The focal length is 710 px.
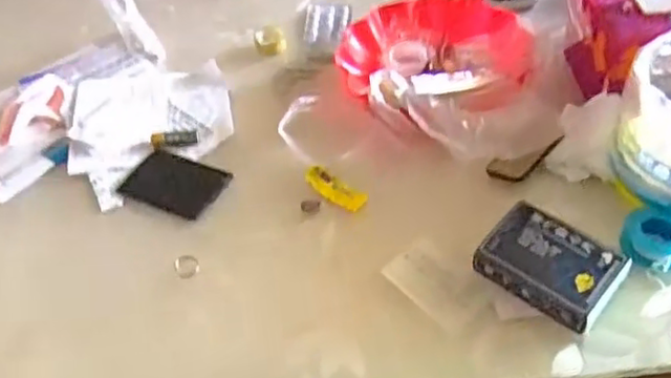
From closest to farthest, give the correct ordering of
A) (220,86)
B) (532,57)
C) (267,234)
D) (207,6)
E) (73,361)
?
(73,361) < (267,234) < (532,57) < (220,86) < (207,6)

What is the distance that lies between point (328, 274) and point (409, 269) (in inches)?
2.72

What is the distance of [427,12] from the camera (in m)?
0.832

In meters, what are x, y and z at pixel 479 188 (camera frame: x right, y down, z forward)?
(0.132, 0.000, 0.646)

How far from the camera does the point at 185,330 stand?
0.583 metres

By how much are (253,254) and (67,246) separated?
0.174 metres

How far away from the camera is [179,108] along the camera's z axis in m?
0.769

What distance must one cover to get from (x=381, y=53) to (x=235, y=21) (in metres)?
0.228

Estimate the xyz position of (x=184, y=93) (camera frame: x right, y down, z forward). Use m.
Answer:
(-0.169, -0.106, 0.789)

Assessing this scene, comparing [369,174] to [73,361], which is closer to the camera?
[73,361]

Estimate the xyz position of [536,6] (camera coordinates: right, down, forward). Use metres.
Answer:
(0.216, -0.196, 0.764)

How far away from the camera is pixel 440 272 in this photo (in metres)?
0.587

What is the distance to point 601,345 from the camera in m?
0.537

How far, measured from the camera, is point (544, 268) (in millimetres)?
556

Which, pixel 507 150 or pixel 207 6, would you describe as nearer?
pixel 507 150

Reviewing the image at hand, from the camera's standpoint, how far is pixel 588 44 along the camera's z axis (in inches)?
26.59

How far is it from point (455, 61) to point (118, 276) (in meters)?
0.416

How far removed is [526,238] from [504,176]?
9.9 cm

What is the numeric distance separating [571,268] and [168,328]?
329mm

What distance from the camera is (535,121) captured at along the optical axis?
25.82 inches

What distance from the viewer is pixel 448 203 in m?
0.635

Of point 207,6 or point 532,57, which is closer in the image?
point 532,57

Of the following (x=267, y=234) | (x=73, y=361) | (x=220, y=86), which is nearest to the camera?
(x=73, y=361)
